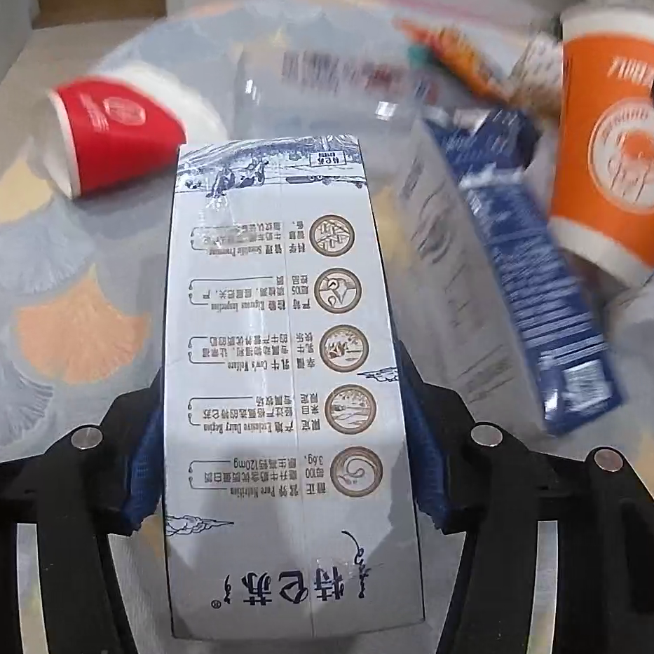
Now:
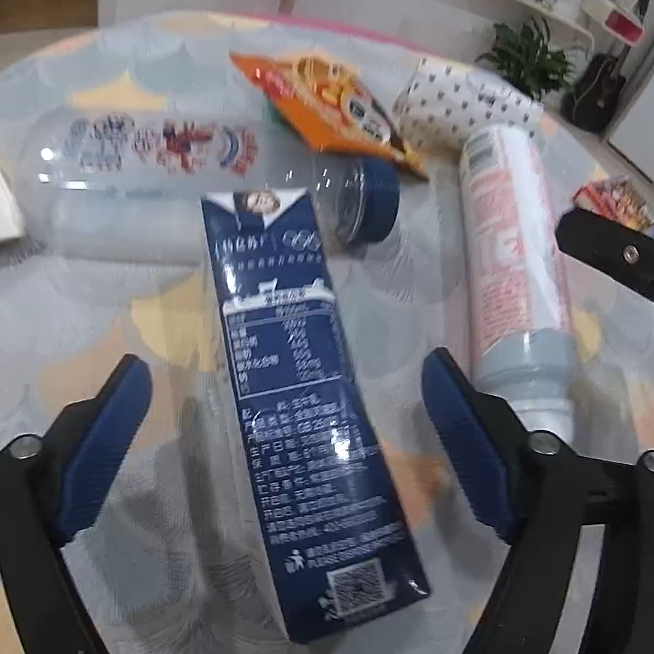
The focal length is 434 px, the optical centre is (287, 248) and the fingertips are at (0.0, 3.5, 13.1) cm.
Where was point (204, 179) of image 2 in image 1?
[406, 105]
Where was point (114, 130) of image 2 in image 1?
[322, 64]
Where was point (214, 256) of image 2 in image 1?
[446, 153]
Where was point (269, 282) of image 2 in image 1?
[491, 163]
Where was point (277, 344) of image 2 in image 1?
[505, 209]
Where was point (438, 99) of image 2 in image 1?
[547, 69]
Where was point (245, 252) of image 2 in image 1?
[467, 150]
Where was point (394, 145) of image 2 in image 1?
[515, 104]
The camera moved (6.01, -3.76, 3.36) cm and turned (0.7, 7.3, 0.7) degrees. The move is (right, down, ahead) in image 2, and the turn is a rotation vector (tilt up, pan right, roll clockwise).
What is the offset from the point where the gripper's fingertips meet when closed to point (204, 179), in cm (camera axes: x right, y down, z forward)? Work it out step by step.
Match in image 1: (406, 105)
Lens distortion: too large to triangulate
Depth by eye ~ 15.7 cm
Right of the camera = (x - centre x) * depth / focal length = (204 - 287) * 15.7 / 434 = -3.0 cm
Down from the camera = (y - centre y) * depth / focal length = (179 - 248) * 15.7 / 434 = -2.5 cm
From the fingertips = (right, down, depth) - fingertips = (-3.0, -2.5, 15.7) - (0.0, 3.5, 13.1) = (-3.0, -6.0, 2.6) cm
Between the fingers? no
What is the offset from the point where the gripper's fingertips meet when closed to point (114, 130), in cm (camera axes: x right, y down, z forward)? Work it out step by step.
Match in image 1: (322, 64)
Lens distortion: too large to triangulate
Depth by eye ~ 15.9 cm
Right of the camera ~ -6.9 cm
Down from the camera ~ -4.7 cm
From the fingertips = (right, down, depth) - fingertips = (-6.9, -4.7, 15.9) - (0.0, 3.5, 13.1) = (-6.9, -8.2, 2.8) cm
Between the fingers? no
